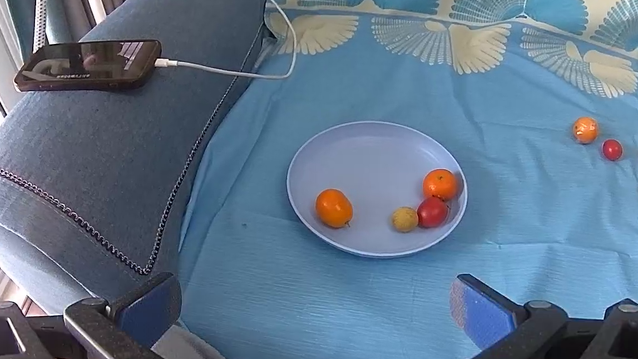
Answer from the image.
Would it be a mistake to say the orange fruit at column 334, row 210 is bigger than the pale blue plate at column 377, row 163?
Yes

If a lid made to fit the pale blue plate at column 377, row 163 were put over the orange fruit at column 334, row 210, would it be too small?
No

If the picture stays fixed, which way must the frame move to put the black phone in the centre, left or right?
Left

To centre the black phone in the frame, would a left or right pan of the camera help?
Left

